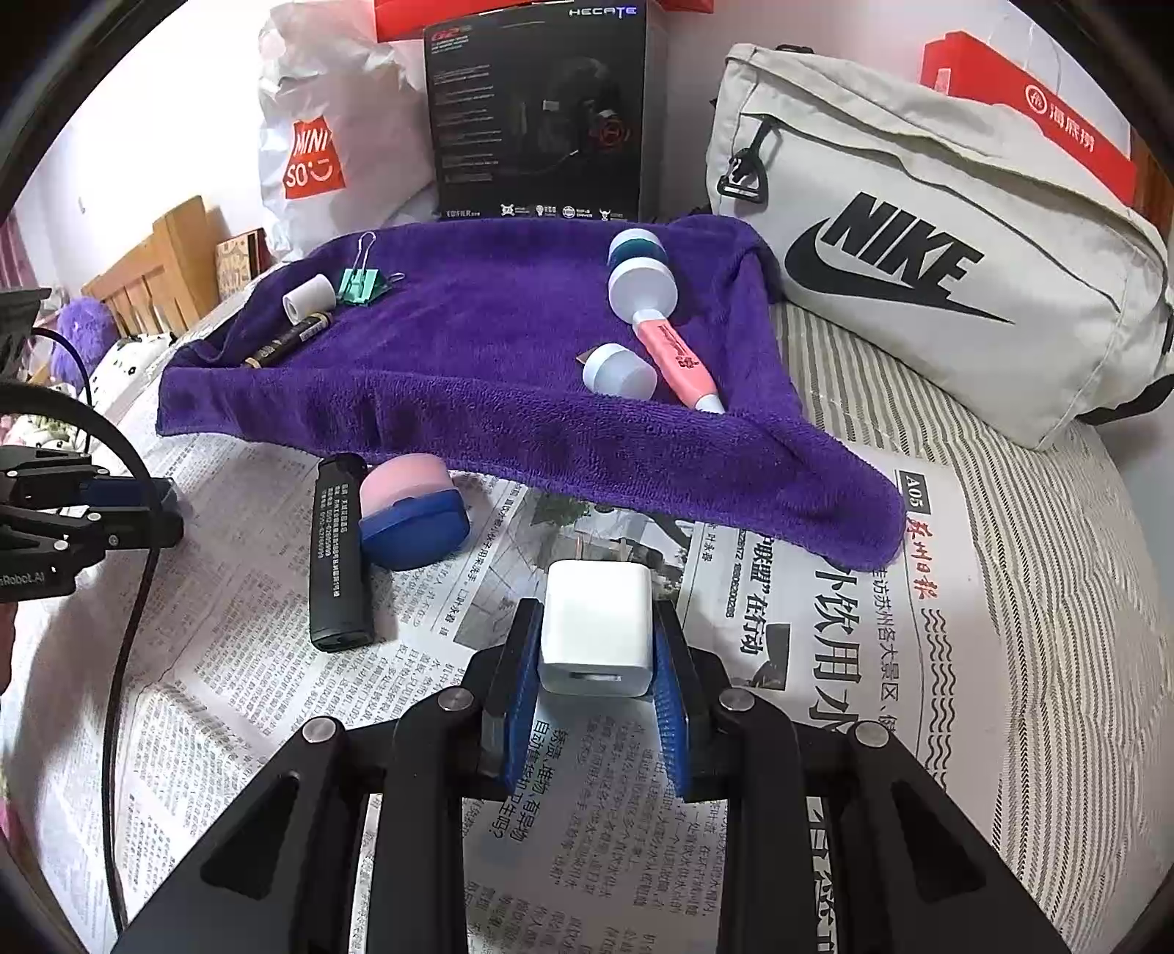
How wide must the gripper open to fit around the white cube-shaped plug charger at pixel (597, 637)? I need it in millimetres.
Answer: around 26 millimetres
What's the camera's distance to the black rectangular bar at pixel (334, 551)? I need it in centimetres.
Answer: around 12.8 centimetres
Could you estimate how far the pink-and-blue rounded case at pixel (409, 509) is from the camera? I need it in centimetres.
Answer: around 13.0 centimetres
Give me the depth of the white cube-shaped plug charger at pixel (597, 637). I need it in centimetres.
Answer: around 10.1 centimetres
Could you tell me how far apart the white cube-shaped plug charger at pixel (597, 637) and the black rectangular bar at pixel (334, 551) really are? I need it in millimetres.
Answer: around 91 millimetres
